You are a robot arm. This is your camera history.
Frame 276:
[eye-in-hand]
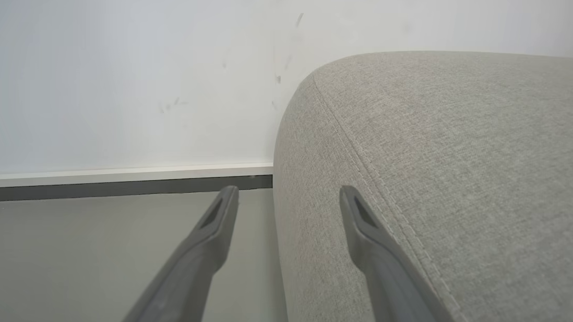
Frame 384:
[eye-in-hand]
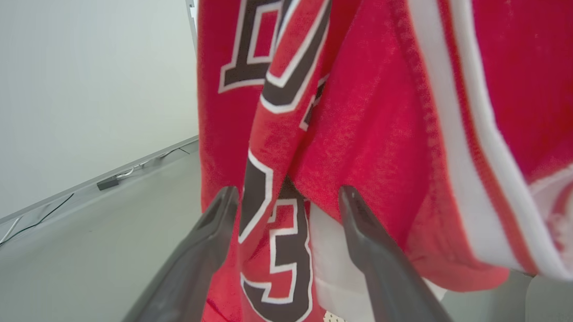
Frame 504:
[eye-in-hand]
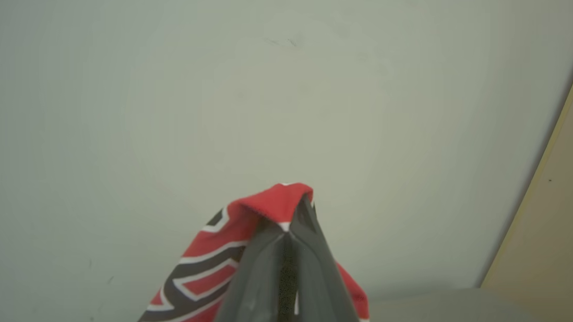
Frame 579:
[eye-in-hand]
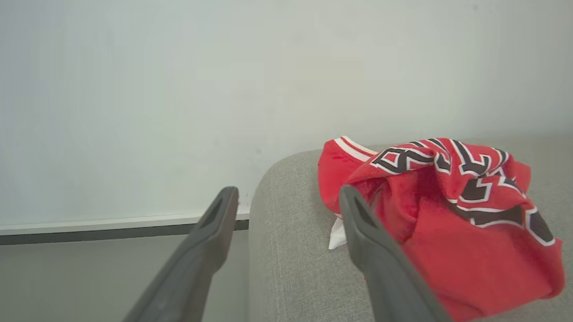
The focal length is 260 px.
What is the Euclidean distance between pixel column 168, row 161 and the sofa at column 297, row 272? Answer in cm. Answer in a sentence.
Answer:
In the real scene, pixel column 168, row 161 and the sofa at column 297, row 272 are separated by 44 centimeters, point to point.
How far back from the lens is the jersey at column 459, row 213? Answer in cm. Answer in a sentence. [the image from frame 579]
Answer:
The camera is separated from the jersey at column 459, row 213 by 16 centimeters.
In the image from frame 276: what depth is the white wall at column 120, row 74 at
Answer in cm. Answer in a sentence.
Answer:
The z-distance from the camera to the white wall at column 120, row 74 is 42 centimeters.
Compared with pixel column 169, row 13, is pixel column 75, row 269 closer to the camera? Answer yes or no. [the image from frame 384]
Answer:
yes
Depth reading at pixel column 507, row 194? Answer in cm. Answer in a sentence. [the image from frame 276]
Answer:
The distance between the lens and pixel column 507, row 194 is 10 centimeters.
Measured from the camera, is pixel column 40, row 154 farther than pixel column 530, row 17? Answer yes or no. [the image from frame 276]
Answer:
yes
